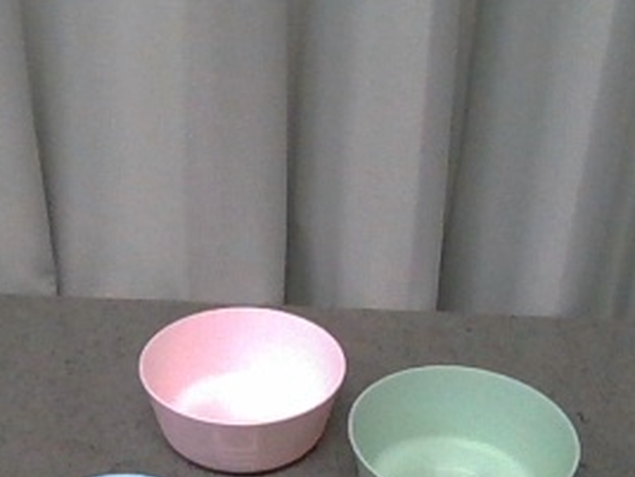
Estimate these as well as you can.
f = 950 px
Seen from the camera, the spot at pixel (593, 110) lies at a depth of 63.8 centimeters.
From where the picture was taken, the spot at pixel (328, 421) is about 56.7 centimeters away.
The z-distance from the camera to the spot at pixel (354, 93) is 63.8 centimeters.
